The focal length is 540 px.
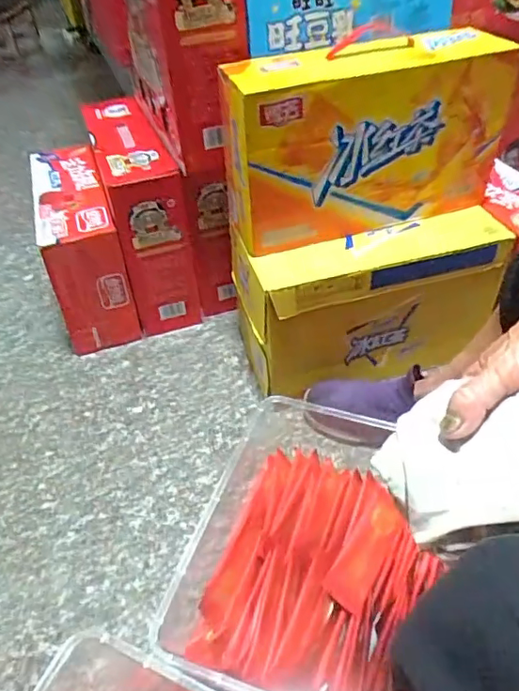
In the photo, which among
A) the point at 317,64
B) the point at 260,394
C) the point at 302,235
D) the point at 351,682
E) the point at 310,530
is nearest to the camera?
the point at 351,682

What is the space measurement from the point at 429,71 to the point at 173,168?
0.380m

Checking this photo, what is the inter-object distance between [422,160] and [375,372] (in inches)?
12.27

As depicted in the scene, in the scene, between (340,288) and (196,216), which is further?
(196,216)

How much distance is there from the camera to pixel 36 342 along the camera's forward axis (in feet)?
3.300

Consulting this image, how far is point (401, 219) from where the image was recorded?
2.479ft

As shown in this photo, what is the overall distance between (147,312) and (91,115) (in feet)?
1.297

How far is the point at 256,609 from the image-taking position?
52.7cm

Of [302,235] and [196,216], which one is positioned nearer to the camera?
[302,235]

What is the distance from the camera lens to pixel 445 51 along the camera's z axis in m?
0.656

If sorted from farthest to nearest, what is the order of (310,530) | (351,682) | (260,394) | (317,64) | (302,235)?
(260,394) > (302,235) > (317,64) > (310,530) > (351,682)

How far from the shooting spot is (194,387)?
87.3cm

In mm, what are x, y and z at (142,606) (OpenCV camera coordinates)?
(-136, 303, 623)

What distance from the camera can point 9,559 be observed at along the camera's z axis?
0.684 meters

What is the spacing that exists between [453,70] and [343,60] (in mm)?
130

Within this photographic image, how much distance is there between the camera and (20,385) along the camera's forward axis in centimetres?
91.3

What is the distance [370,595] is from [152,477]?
341 mm

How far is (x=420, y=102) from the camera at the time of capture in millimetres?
649

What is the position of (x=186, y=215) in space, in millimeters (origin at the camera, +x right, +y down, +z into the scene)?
(-116, -207, 856)

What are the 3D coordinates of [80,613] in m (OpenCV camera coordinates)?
(-0.208, 0.312, 0.624)

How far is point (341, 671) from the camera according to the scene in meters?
0.515

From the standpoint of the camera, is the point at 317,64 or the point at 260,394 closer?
the point at 317,64

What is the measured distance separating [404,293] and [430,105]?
0.235 meters
